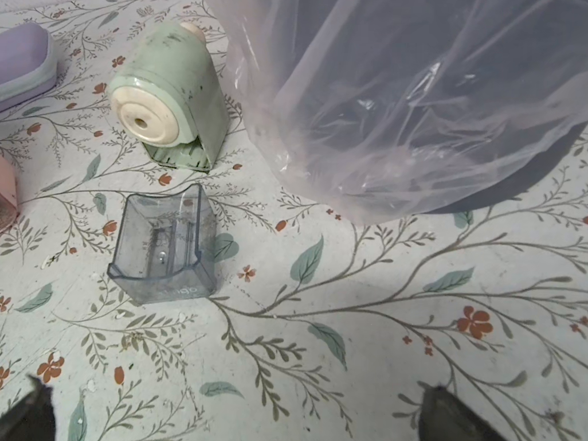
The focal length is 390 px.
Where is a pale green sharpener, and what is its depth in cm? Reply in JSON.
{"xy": [163, 90], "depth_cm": 23.4}
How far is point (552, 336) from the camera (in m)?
0.189
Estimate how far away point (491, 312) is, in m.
0.201
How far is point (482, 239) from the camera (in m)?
0.223
